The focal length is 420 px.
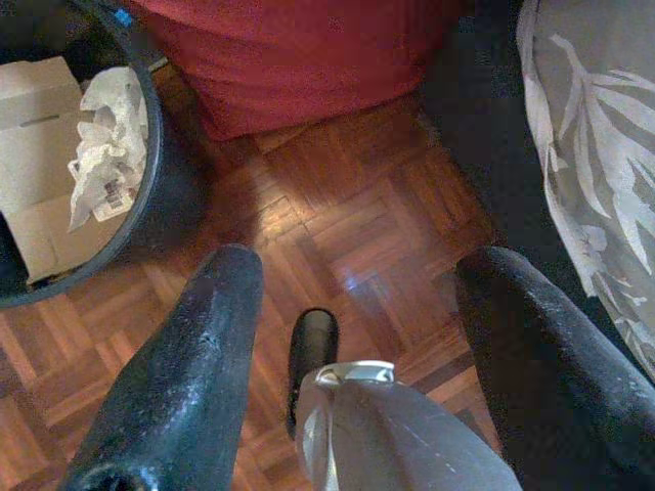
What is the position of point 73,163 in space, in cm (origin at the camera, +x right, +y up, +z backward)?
(-30.7, 9.6, -49.6)

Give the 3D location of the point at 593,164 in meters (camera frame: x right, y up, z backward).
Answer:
(0.223, 0.066, -0.344)

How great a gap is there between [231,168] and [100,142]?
0.646 feet

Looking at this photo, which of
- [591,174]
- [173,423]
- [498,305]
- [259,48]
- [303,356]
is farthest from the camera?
[303,356]

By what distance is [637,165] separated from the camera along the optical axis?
1.015 ft

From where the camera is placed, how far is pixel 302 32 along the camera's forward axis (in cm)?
42.2

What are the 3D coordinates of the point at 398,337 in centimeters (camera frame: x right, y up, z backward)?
(10.9, -14.6, -63.9)

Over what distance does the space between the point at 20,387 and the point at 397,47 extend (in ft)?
2.41

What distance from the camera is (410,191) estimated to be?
2.118 ft

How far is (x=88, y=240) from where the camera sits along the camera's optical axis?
1.615 ft

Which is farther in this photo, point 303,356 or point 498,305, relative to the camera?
point 303,356

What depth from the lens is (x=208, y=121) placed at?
60.0cm

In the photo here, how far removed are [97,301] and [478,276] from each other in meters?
0.68

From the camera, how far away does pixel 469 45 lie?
43.7 cm

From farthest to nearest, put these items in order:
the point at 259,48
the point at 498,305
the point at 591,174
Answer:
the point at 259,48 > the point at 591,174 > the point at 498,305

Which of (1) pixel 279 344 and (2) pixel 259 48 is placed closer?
(2) pixel 259 48

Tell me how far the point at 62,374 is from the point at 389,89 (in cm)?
65.4

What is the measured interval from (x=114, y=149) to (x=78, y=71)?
0.10 meters

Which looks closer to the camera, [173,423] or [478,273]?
[173,423]

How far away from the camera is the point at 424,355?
2.092 feet

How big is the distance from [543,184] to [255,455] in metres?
0.55

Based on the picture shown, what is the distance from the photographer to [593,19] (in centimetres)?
29.5

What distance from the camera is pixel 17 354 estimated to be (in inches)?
25.02
